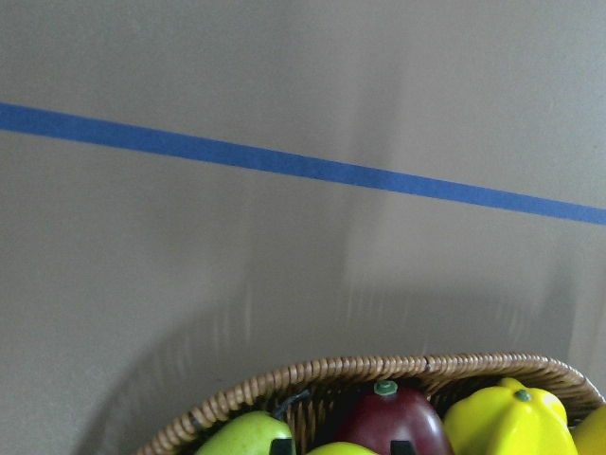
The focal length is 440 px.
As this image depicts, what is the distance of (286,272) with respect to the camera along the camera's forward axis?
0.21m

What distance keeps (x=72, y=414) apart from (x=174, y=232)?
0.289 feet

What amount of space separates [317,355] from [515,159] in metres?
0.16

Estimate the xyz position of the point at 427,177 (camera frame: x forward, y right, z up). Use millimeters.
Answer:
(232, 66, 26)

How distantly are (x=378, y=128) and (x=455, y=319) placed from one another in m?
0.12

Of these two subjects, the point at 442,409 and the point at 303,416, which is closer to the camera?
the point at 303,416

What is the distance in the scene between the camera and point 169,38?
0.583ft

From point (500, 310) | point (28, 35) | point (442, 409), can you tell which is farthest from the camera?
point (500, 310)

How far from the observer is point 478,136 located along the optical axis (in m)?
0.24

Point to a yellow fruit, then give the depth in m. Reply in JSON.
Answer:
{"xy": [507, 421], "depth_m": 0.201}

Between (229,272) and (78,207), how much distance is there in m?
0.07

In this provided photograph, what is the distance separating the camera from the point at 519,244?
26.0cm

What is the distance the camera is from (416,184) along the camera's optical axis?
0.23 meters

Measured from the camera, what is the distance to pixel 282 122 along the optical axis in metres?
0.20

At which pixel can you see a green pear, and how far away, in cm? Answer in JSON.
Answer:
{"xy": [248, 438], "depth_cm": 16.4}

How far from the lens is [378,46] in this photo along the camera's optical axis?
8.30 inches

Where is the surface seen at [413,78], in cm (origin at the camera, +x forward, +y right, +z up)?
(22.0, 5.5, 7.4)

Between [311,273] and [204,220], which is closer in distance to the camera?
[204,220]

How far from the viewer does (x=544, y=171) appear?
25.9cm
